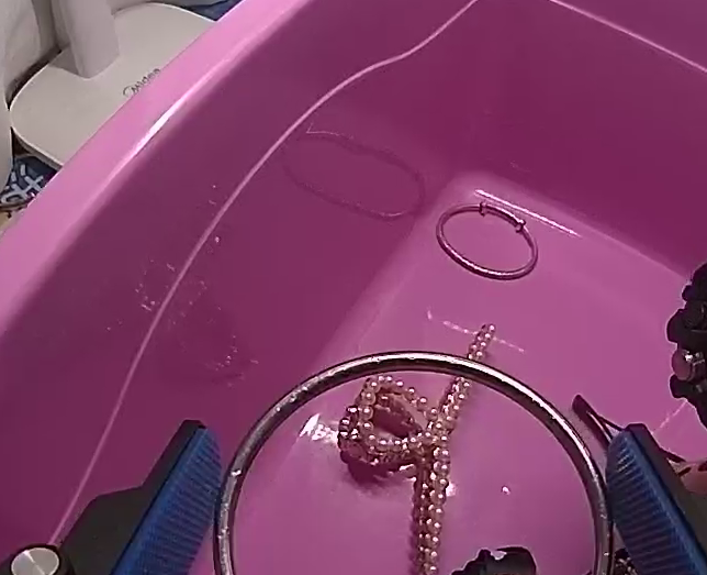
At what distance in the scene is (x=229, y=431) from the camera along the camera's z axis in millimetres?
241

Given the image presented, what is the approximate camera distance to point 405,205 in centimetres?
31.5

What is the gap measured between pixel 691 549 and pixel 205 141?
0.137 meters

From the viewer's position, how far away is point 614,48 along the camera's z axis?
26.2 cm

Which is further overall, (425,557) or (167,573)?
(425,557)

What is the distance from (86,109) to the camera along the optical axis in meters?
0.369

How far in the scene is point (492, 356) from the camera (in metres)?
0.318

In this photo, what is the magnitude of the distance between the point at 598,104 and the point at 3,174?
323mm

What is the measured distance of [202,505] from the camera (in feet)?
0.356

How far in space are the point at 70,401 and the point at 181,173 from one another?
0.198 feet

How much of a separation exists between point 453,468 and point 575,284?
0.390ft

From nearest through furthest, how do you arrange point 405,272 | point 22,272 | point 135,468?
point 22,272 → point 135,468 → point 405,272

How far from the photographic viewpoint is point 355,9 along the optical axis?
19.6 cm

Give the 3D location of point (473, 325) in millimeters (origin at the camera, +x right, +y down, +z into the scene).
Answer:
(59, 19, 326)

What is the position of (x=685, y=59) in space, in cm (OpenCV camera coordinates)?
(13.9, -9.5, 24.7)

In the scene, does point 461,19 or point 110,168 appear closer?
point 110,168

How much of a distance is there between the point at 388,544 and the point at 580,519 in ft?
0.288

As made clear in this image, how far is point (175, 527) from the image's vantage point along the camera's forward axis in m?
0.096

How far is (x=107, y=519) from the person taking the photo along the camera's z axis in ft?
0.288

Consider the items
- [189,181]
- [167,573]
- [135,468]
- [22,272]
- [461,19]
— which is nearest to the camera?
[167,573]

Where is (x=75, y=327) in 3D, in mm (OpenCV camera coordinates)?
(-62, 9, 140)

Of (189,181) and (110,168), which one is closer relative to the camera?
(110,168)

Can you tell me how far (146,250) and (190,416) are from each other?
0.071 meters
